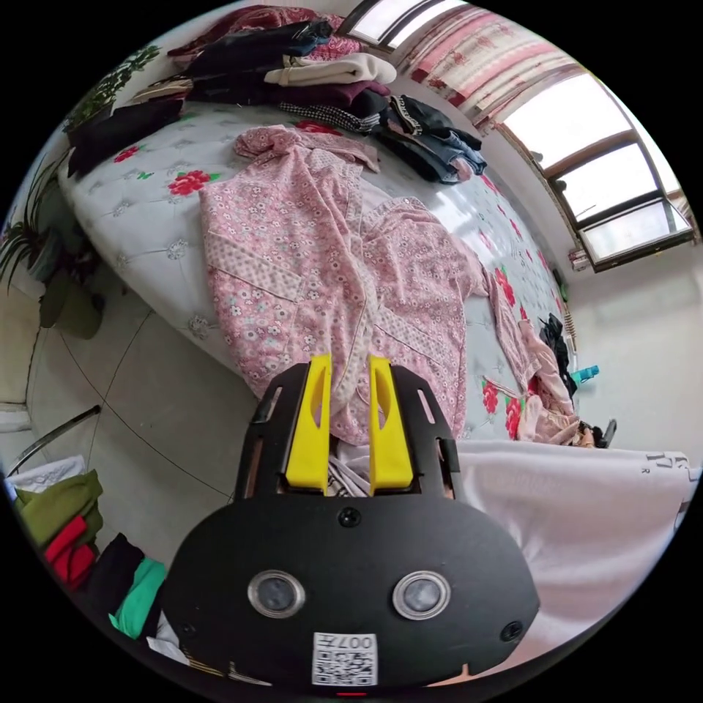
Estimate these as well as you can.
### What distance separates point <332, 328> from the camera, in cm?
about 28.4cm

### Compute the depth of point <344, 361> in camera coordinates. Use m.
about 0.283m

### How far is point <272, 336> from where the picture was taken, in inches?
about 9.4in

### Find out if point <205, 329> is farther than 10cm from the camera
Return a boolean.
true

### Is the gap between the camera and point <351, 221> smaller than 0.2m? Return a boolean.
false

